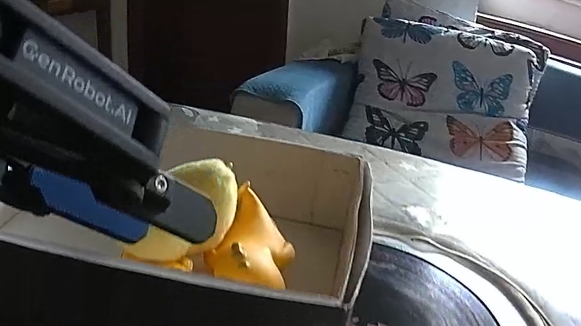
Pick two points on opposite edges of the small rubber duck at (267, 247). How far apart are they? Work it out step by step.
Actual size ≈ 4.3 cm
Endpoints: (229, 228), (292, 260)
Apparent size = √((292 − 229)² + (260 − 228)²) = 71 px
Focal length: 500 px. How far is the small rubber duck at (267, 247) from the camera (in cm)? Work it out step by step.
Depth = focal length × actual size / apparent size = 500 × 4.3 / 71 = 30.3 cm
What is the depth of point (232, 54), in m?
2.336
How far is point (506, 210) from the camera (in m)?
0.453
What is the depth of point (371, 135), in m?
1.503
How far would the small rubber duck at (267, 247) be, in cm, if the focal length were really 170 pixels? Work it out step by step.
Depth = focal length × actual size / apparent size = 170 × 4.3 / 71 = 10.3 cm
